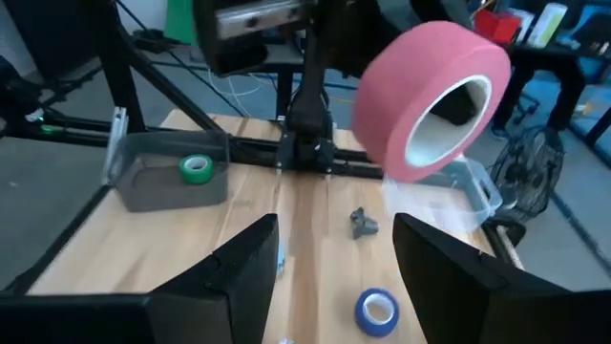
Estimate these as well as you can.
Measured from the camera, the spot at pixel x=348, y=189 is 0.66 m away.
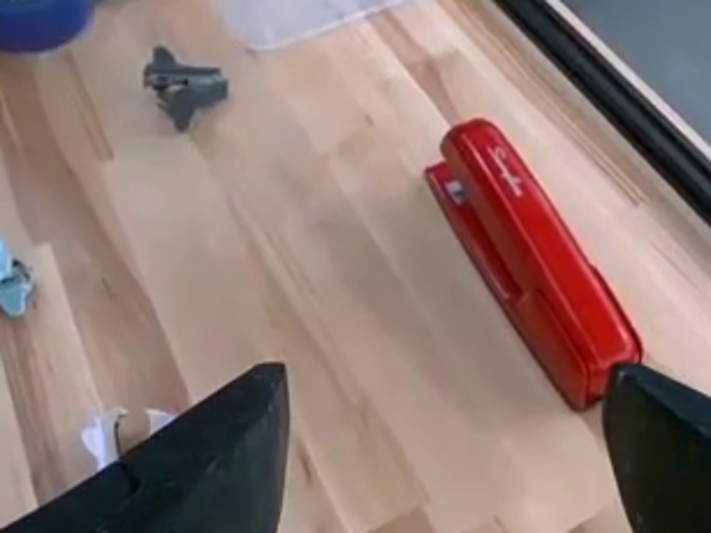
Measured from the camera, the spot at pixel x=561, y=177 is 0.48 m away.
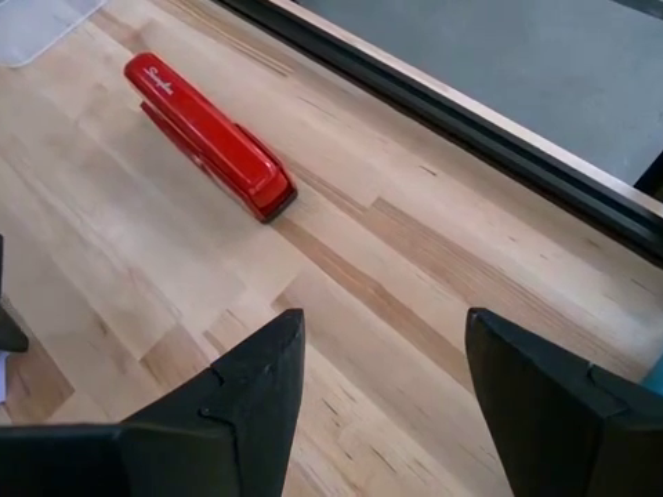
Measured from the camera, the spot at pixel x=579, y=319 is 0.27 m away.
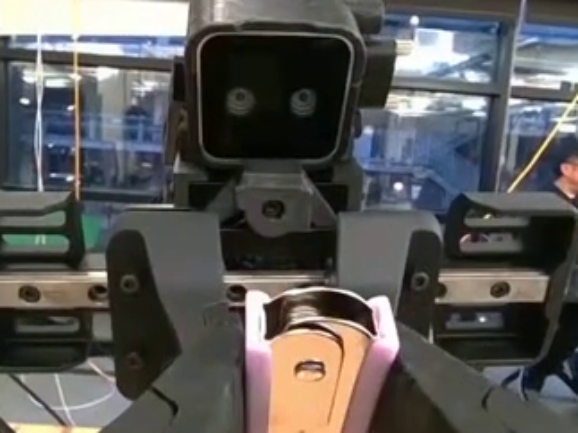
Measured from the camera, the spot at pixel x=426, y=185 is 4.06 m away.
